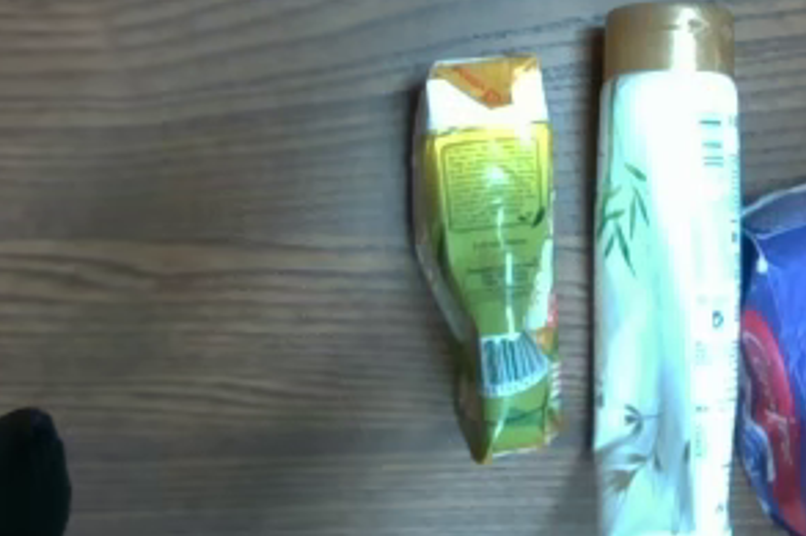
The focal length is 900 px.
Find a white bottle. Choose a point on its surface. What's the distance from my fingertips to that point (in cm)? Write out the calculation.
Where the fingertips would meet: at (508, 464), depth ≈ 9.5 cm
White bottle: at (669, 127), depth ≈ 30.7 cm
Forward = object depth - fingertip depth = 30.7 - 9.5 = 21.2 cm
Right of the fingertips ≈ 5.3 cm
Down from the fingertips ≈ -4.1 cm
Distance = √(forward² + right² + down²) = √(21.2² + 5.3² + (-4.1)²) = 22.2 cm
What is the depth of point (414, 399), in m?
0.338
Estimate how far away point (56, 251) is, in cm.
32.1
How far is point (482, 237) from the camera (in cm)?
28.7
